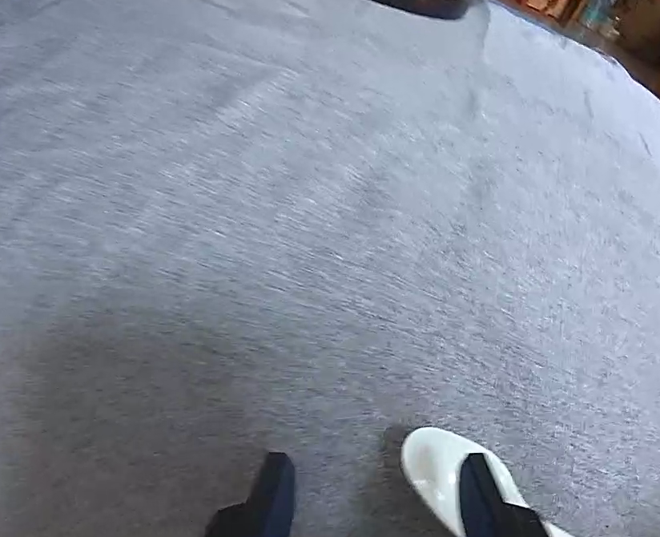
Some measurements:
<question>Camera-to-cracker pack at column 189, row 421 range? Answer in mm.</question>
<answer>not found</answer>
<question>How far does the camera sit from point column 497, row 129? Answer in mm.</question>
<answer>296 mm</answer>
<question>Could you work out the distance between point column 118, row 138 and point column 120, row 62? Answer in mm.</question>
<answer>78 mm</answer>
<question>Locate the grey tablecloth with one point.</question>
<answer>column 252, row 208</answer>
<question>I need the actual distance from point column 122, row 175 to the white spoon at column 440, row 473, not the on-screen one. Answer in mm.</question>
<answer>166 mm</answer>
